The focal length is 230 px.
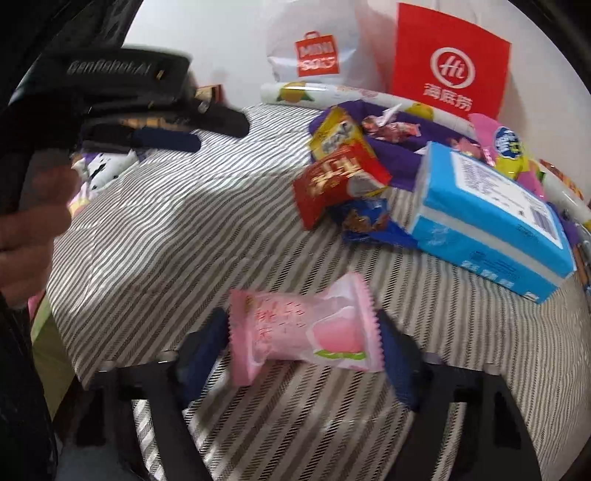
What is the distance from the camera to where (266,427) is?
0.279 ft

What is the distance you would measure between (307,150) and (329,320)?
22.6cm

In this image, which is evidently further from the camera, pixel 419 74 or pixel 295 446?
pixel 419 74

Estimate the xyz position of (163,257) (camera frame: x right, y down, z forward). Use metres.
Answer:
(-0.105, 0.004, 0.151)

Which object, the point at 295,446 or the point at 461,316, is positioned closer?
the point at 295,446

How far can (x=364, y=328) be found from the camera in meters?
0.09

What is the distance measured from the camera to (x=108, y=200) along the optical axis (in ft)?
0.68

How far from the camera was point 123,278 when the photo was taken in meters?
0.14

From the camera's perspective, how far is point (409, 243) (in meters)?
0.15

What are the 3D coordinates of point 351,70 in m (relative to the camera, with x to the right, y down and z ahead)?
(0.098, -0.346, 0.325)

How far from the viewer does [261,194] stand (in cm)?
19.9

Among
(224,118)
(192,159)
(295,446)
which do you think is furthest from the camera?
(192,159)

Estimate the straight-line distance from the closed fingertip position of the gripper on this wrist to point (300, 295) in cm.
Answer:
1.1

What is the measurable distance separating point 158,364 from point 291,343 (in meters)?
0.06

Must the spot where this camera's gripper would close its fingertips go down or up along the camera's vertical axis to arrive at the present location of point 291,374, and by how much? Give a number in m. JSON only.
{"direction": "down", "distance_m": 0.026}

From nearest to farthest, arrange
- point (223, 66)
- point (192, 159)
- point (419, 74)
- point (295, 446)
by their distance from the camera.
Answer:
point (295, 446) < point (192, 159) < point (419, 74) < point (223, 66)

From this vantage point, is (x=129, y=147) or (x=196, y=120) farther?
(x=129, y=147)

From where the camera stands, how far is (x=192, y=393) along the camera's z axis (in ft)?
0.20

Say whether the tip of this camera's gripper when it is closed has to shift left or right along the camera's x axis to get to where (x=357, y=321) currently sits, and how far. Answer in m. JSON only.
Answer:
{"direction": "right", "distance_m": 0.024}

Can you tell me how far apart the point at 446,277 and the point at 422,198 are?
2.35 inches

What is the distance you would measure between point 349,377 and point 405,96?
0.47 metres

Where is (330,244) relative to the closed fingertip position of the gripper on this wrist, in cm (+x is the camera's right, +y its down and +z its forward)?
(2.0, -4.1, 2.9)

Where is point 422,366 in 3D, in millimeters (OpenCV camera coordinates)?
(44, 41, 65)

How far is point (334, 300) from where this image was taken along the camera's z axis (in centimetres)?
11.2

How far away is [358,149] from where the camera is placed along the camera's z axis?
161mm

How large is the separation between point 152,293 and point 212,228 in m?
0.07

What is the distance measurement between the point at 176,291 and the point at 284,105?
1.456ft
